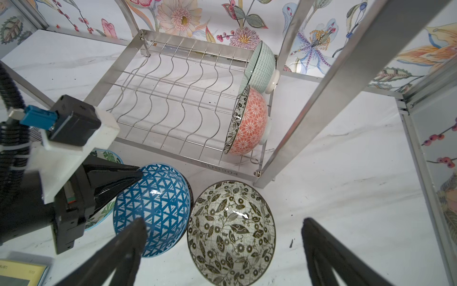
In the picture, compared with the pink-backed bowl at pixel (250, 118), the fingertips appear lower.
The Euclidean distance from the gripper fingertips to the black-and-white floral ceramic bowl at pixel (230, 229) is 18 centimetres.
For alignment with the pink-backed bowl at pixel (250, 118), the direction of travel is right.
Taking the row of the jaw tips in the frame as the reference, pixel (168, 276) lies below it.
